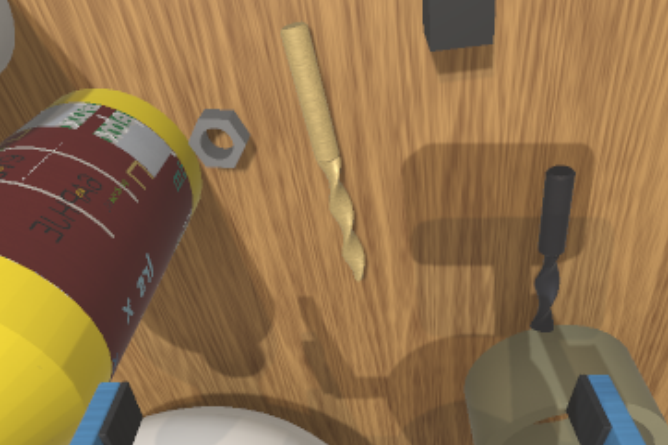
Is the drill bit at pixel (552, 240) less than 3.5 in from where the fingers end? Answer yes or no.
no
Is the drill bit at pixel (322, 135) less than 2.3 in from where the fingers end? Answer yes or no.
no
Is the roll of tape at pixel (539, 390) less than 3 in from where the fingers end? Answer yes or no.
no
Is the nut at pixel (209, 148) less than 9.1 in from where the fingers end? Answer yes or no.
yes
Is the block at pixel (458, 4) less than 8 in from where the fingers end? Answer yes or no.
yes
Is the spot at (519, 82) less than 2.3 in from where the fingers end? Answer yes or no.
no
